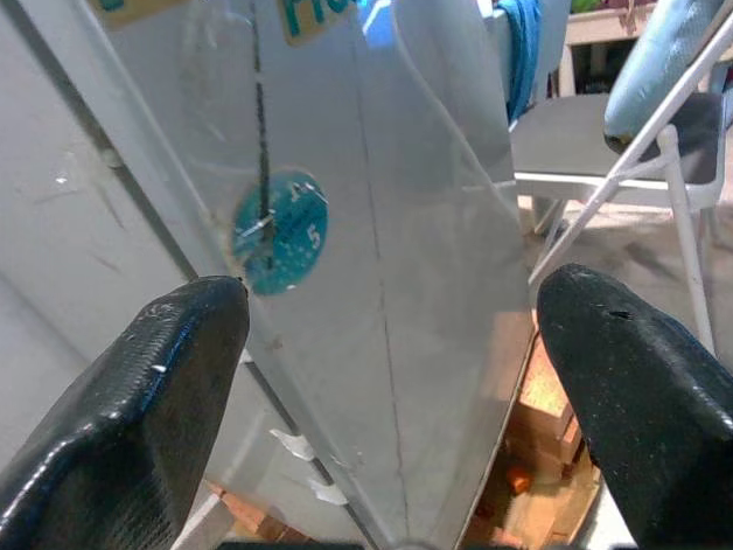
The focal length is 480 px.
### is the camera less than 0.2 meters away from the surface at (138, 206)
Nope.

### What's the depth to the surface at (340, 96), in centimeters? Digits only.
30.3

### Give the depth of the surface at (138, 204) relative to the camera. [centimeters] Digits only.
24.2

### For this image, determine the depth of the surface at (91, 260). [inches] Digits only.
13.3

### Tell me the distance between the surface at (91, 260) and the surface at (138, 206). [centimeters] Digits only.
12.8

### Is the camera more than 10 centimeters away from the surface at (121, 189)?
Yep.

